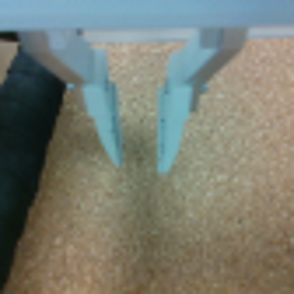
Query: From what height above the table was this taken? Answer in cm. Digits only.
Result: 28.4
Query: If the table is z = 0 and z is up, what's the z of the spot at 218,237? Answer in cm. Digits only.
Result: 0.0
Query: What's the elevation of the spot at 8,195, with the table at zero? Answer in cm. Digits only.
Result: 16.2
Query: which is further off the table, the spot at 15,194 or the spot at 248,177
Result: spot at 15,194
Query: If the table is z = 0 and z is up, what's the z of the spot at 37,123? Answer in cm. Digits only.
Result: 15.9
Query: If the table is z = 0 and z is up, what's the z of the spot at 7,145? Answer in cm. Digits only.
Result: 16.5
